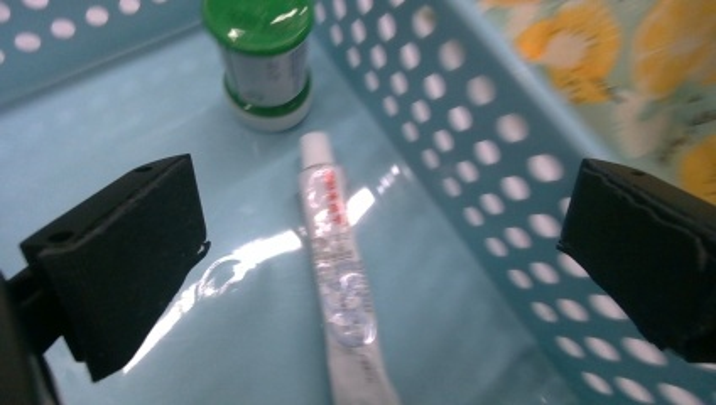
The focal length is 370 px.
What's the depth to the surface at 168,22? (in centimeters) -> That's 18.4 centimeters.
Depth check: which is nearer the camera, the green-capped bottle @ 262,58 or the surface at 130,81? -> The green-capped bottle @ 262,58, it seems.
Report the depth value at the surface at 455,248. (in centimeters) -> It's 16.7 centimeters away.
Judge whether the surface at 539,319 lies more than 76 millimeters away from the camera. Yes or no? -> Yes.
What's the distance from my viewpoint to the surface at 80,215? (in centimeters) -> That's 6.1 centimeters.
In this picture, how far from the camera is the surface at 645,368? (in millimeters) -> The surface at 645,368 sits about 111 millimeters away.
